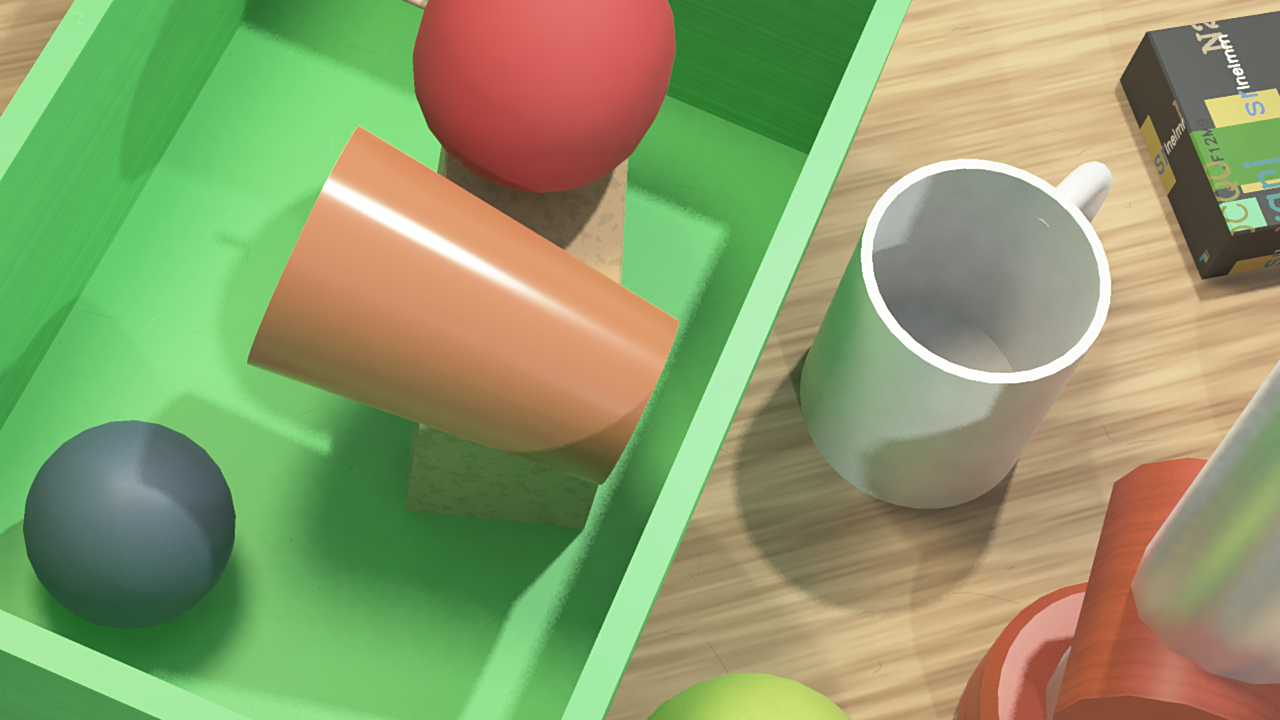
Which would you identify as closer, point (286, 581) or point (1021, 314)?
point (286, 581)

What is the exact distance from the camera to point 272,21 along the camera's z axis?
840mm

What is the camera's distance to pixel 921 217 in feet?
2.552

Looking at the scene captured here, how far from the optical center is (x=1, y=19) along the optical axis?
32.64 inches

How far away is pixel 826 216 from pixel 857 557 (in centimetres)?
11.7

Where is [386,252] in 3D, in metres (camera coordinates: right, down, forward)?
(-0.064, -0.027, 0.667)

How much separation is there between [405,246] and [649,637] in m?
0.158

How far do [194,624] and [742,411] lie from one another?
0.177 meters

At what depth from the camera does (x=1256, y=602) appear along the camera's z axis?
0.613 m

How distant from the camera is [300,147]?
82.0 cm

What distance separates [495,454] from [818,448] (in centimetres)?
11.6

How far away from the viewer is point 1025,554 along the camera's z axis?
797 mm

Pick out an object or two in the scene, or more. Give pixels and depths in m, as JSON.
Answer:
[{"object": "mug", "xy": [970, 304], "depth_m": 0.819}]

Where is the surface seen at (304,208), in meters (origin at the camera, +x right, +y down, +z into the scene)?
(-0.102, -0.046, 0.811)

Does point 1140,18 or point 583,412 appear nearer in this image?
point 583,412

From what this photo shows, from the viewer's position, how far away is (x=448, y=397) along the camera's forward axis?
67.9cm

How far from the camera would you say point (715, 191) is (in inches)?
32.91
